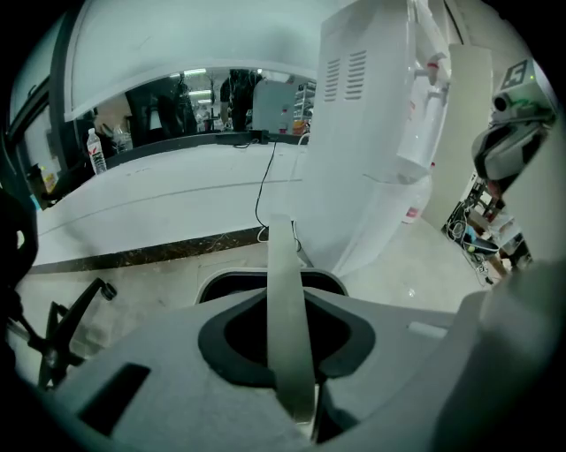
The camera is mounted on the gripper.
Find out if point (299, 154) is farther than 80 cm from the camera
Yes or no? No
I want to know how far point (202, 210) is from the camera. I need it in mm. 417 mm
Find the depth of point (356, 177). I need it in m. 0.26 m
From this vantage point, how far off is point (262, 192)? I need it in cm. 46 cm
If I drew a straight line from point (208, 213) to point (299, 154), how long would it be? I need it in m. 0.38 m
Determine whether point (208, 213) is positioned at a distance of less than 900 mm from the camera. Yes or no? Yes
